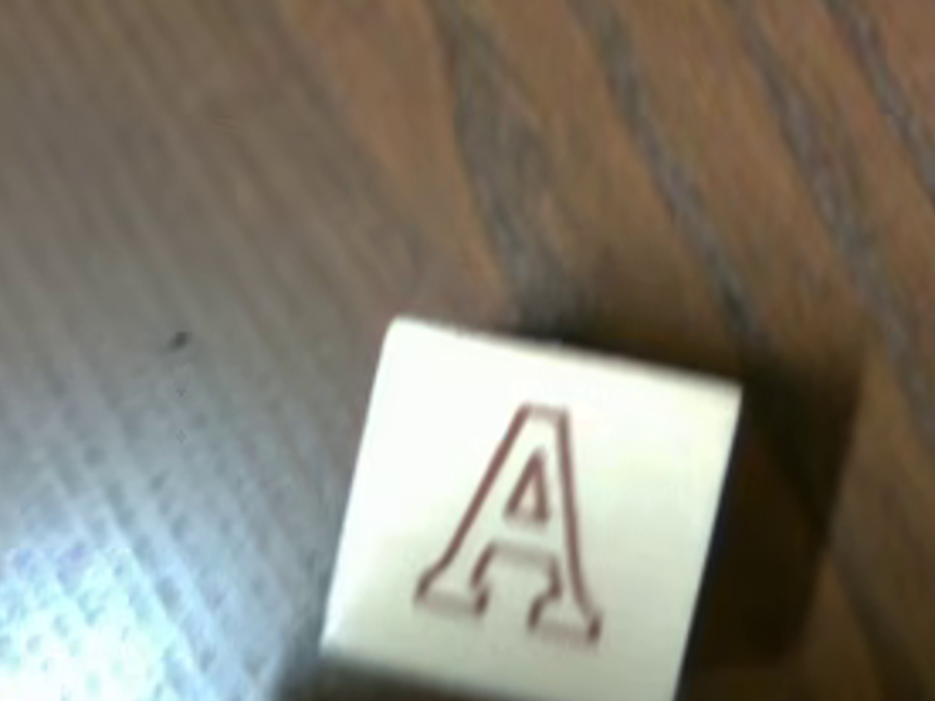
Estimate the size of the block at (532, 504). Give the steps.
Physical size ≈ 3.0 cm
Endpoints: (488, 700), (568, 350)
Size in the image = √((568 - 488)² + (700 - 350)²) = 359 px
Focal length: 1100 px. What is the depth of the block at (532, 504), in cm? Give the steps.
Depth = focal length · physical size / size in the image = 1100 · 3.0 / 359 = 9.2 cm
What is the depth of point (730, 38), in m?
0.12
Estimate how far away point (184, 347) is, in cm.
12.7
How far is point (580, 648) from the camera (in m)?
0.09
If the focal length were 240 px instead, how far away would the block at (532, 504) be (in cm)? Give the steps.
Depth = focal length · physical size / size in the image = 240 · 3.0 / 359 = 2.0 cm
